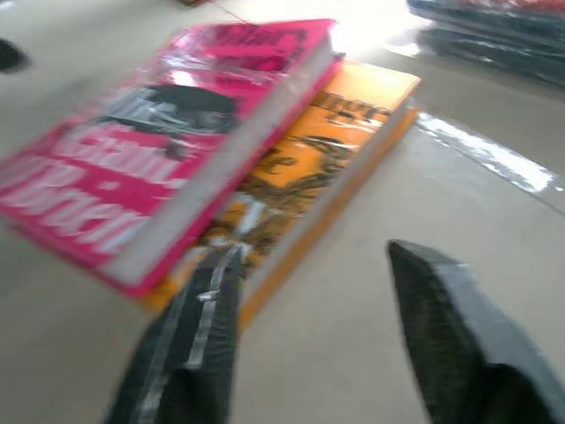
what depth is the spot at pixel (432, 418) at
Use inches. 2.9in
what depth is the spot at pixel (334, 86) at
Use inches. 9.8in
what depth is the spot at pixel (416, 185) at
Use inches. 8.5in
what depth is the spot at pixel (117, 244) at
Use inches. 6.2in
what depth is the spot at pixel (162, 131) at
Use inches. 8.3in
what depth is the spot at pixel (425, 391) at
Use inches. 3.0in
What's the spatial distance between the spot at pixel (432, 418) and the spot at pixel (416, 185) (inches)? 6.4in
